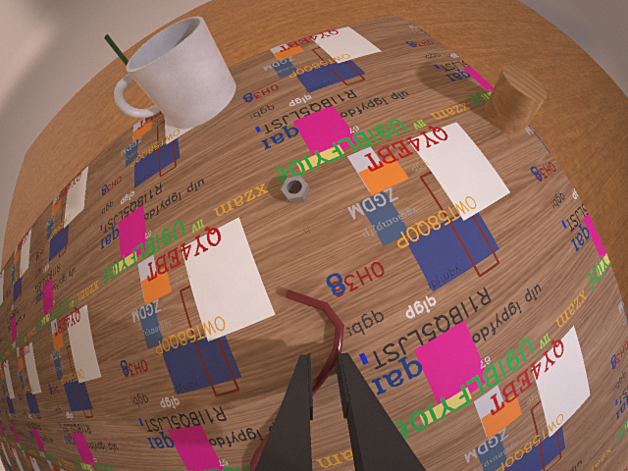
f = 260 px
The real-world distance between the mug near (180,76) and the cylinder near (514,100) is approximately 262 mm.
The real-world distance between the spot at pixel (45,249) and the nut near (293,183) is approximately 360 mm.
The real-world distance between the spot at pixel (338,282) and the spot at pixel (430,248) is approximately 61 mm.
